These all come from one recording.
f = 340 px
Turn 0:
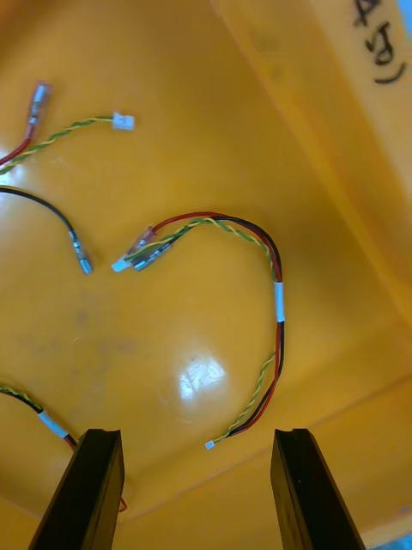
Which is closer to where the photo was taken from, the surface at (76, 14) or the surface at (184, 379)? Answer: The surface at (76, 14)
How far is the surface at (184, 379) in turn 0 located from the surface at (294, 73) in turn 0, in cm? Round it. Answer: 17 cm
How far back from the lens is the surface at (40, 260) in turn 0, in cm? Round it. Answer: 17 cm
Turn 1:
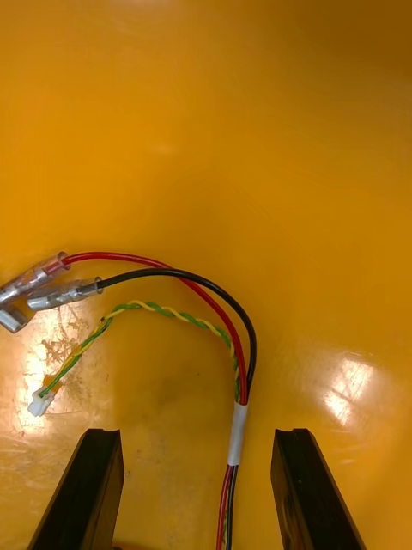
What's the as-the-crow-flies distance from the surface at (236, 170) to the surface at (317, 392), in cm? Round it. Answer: 8 cm
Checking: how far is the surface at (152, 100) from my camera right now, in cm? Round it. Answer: 9 cm
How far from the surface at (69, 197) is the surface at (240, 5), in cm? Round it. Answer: 6 cm
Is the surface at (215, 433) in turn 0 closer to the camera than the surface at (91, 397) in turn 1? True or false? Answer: False
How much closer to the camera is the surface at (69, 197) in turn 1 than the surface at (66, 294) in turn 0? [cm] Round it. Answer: 8 cm
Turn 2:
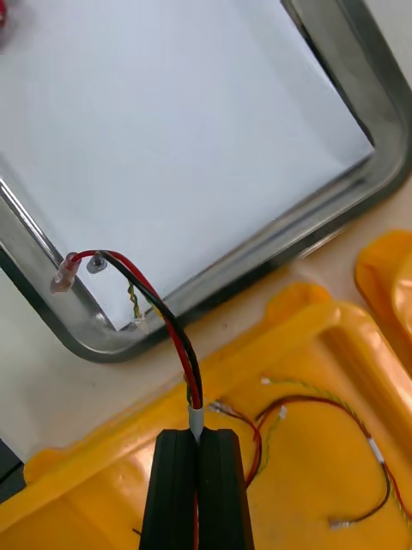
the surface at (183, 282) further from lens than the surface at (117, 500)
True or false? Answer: False
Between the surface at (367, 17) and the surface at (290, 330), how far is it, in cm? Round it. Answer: 17 cm
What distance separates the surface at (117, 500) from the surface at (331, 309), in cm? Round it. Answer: 25 cm
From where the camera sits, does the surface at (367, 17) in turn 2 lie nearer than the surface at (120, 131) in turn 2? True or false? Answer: True
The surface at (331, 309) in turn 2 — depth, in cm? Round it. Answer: 17 cm
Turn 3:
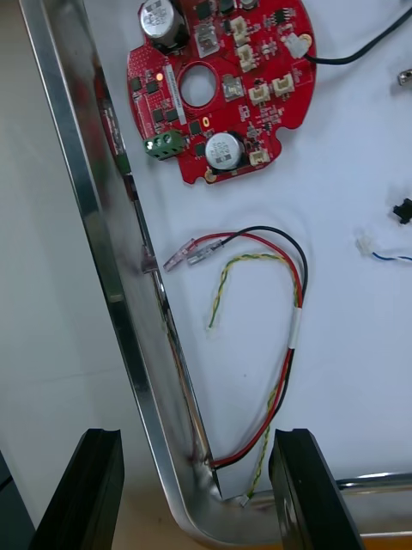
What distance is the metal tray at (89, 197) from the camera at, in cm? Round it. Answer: 16 cm
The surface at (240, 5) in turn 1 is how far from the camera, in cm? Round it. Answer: 8 cm
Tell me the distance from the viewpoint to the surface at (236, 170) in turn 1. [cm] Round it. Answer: 9 cm
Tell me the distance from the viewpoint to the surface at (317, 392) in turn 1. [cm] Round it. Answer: 11 cm
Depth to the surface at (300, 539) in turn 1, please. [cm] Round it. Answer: 7 cm
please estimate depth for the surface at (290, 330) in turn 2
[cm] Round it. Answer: 18 cm
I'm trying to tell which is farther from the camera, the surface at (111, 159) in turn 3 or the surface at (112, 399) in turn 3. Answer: The surface at (112, 399) in turn 3
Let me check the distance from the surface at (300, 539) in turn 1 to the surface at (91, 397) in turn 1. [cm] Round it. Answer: 7 cm
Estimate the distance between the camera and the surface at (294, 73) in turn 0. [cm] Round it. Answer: 13 cm
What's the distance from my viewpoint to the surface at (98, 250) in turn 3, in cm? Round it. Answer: 16 cm
